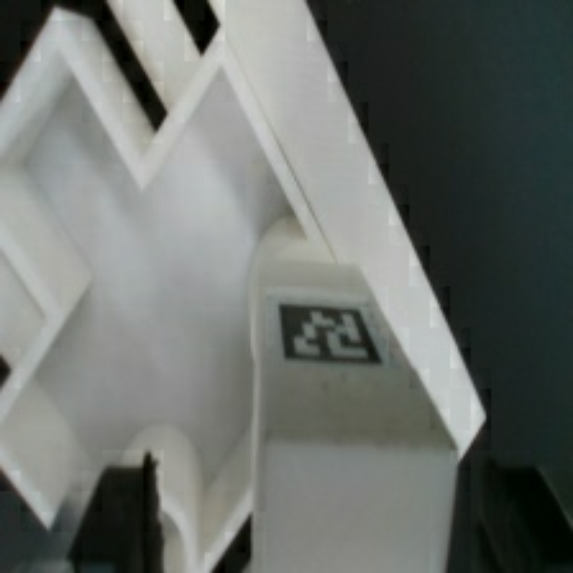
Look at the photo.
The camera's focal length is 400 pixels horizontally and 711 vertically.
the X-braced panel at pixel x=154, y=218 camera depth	14.7cm
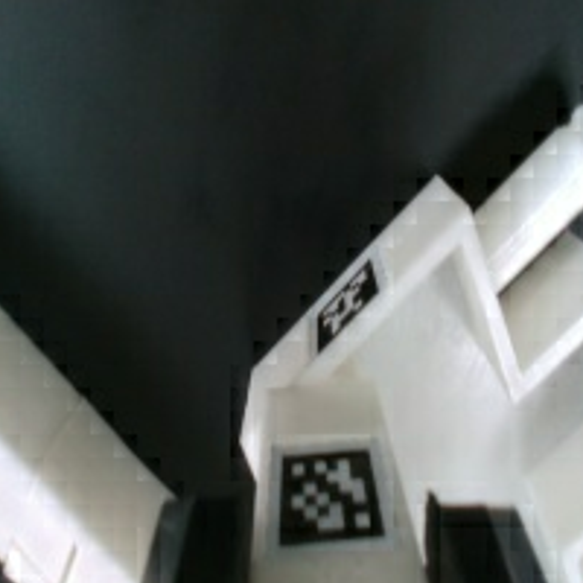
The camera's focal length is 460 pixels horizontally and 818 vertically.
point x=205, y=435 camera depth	16.4cm
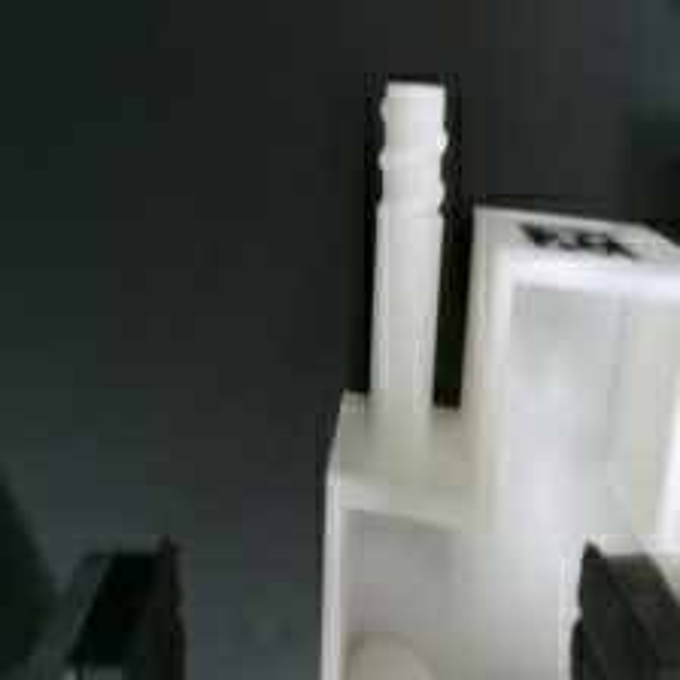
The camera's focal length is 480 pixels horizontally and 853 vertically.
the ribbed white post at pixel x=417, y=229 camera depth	10.2cm
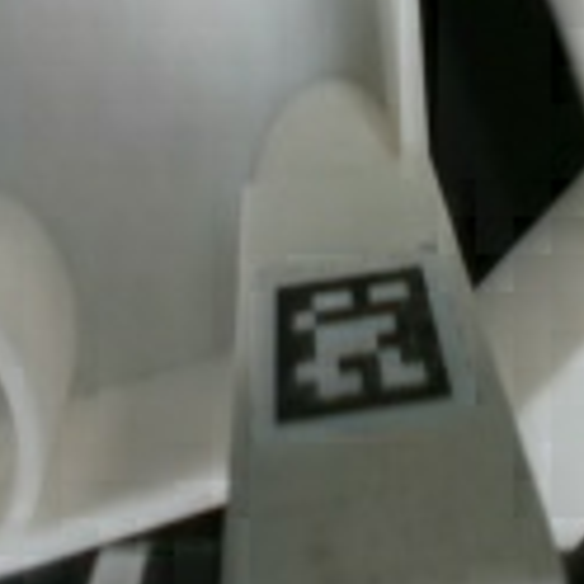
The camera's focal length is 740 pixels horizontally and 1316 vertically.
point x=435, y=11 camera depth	14.2cm
